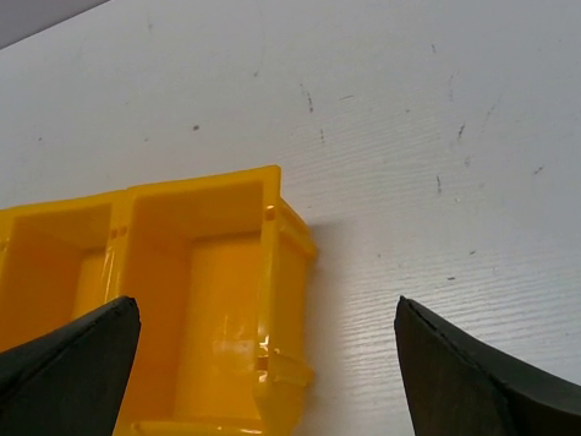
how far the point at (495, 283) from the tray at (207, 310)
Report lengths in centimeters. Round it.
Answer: 21cm
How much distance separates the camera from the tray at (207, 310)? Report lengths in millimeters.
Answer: 370mm
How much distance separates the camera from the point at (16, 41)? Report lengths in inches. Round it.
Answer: 25in
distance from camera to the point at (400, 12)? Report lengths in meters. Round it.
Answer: 0.41m
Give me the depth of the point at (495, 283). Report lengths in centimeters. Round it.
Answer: 30cm
